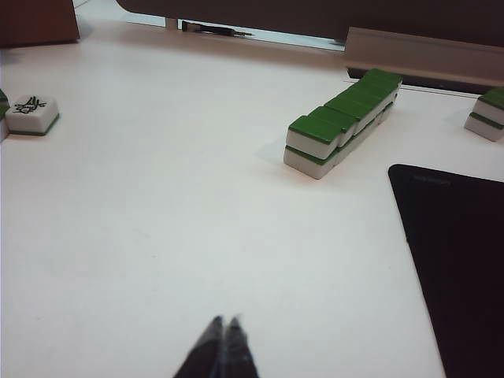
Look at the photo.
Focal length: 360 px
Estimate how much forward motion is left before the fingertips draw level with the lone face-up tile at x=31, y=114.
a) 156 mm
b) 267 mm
b
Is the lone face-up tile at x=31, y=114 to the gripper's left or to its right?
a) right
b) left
b
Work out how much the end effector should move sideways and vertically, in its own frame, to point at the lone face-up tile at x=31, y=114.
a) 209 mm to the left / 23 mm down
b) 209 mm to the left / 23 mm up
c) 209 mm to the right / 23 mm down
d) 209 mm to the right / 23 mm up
a
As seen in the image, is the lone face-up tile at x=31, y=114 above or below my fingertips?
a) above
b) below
a
